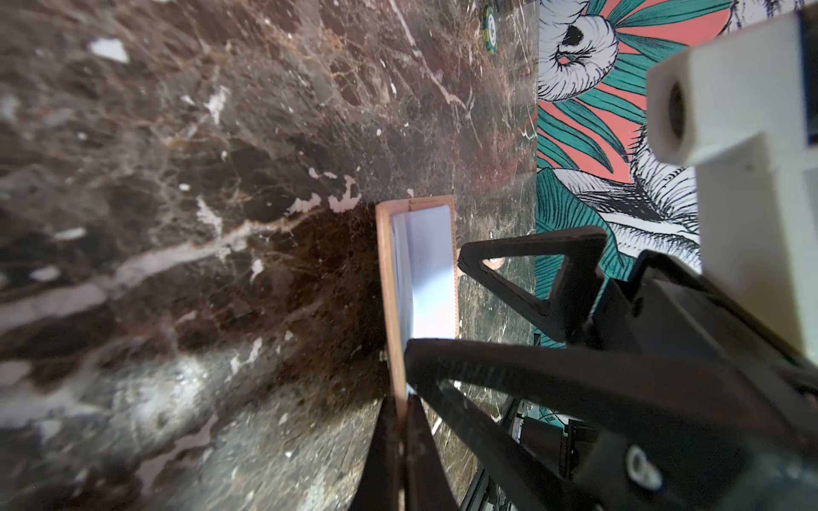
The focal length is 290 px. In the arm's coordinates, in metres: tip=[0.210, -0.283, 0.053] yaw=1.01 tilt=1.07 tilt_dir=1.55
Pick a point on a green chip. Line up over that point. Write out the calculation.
Green chip: pixel (490, 22)
Going straight down, the gripper lands at: (398, 412)
Error right in the picture ~ 0.216 m
Error up in the picture ~ 0.267 m
Picture right, in the arm's axes = (cos(yaw), sin(yaw)) = (cos(1.01), sin(1.01)) = (0.532, 0.847)
Picture up, in the arm's axes = (-sin(yaw), cos(yaw)) = (-0.847, 0.532)
Move = error right * picture right + error up * picture up = 0.216 * (0.532, 0.847) + 0.267 * (-0.847, 0.532) = (-0.111, 0.325) m
New position = tip + move = (0.210, -0.283) + (-0.111, 0.325) = (0.099, 0.042) m
Length of the move = sqrt((-0.111)**2 + 0.325**2) = 0.343 m
Lined up to begin with (within 0.02 m)? 0.343 >= 0.02, so no
